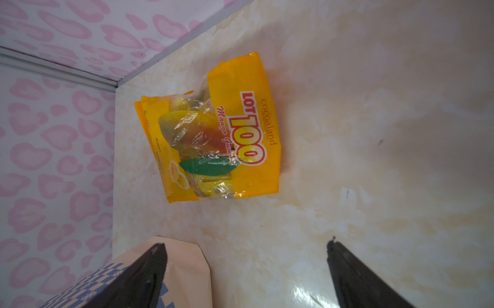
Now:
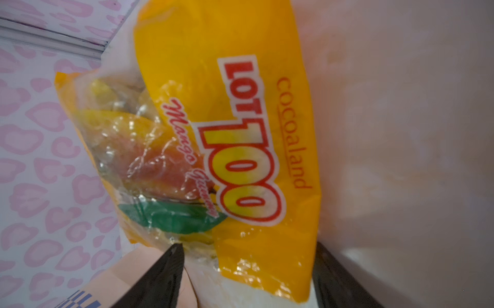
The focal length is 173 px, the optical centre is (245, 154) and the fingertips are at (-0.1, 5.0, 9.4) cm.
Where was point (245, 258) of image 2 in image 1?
[247, 185]
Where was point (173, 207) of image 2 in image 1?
[212, 161]
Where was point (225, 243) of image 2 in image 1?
[237, 178]
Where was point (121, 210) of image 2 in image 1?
[181, 166]
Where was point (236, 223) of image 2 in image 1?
[243, 166]
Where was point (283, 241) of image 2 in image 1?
[266, 171]
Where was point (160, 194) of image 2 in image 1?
[206, 152]
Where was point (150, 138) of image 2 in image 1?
[207, 122]
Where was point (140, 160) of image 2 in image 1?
[201, 133]
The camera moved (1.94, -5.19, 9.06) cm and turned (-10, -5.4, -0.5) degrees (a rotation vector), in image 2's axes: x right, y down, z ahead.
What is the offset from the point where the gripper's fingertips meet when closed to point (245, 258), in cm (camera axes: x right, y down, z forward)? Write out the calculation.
Match in image 1: (247, 185)
Lens distortion: small
With the camera's turn undone = (247, 185) rotated by (10, 5.4, 0.5) degrees = (263, 155)
Shift in y = 155 − 258 = -103 px
Pixels from centre = 155 − 154 = 1 px
Depth = (focal length × move down − pixels from centre × move ahead) / shift = (173 × (-5.19) − 1 × 9.06) / (-103) = (-897.87 − 9.06) / (-103) = -906.93 / (-103) = 8.8 cm
Right of the camera ≈ 0.0 cm
Down from the camera ≈ 5.0 cm
From the fingertips = (right, down, depth) − fingertips = (0.0, 5.0, 8.8) − (-0.1, 5.0, 9.4) = (0.1, 0.0, -0.6) cm
If I closed now, would that point be between the fingertips? yes
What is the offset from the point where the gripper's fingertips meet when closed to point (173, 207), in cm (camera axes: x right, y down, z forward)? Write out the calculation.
Match in image 1: (212, 161)
Lens distortion: small
With the camera's turn undone = (212, 161) rotated by (10, 5.4, 0.5) degrees = (229, 131)
Shift in y = 131 − 207 = -76 px
Pixels from centre = 131 − 154 = -23 px
Depth = (focal length × move down − pixels from centre × move ahead) / shift = (173 × (-5.19) − (-23) × 9.06) / (-76) = (-897.87 − (-208.38)) / (-76) = -689.49 / (-76) = 9.1 cm
Right of the camera ≈ -3.8 cm
Down from the camera ≈ 2.6 cm
From the fingertips = (right, down, depth) − fingertips = (-3.8, 2.6, 9.1) − (-0.1, 5.0, 9.4) = (-3.7, -2.4, -0.3) cm
If I closed now, would that point be between the fingertips? no
